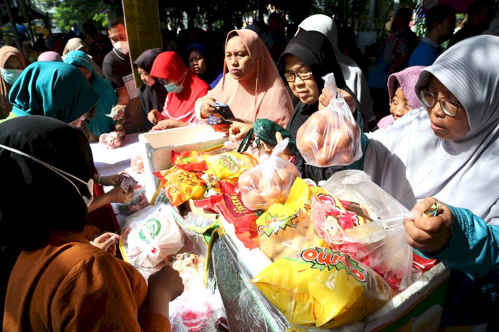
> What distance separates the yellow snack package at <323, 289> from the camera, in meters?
0.638
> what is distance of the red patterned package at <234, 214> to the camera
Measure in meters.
0.943
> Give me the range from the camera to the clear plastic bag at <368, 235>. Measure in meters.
0.719
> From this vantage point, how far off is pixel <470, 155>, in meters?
0.894
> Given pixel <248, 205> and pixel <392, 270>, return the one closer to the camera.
pixel <392, 270>
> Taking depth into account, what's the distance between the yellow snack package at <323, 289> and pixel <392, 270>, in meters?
0.181
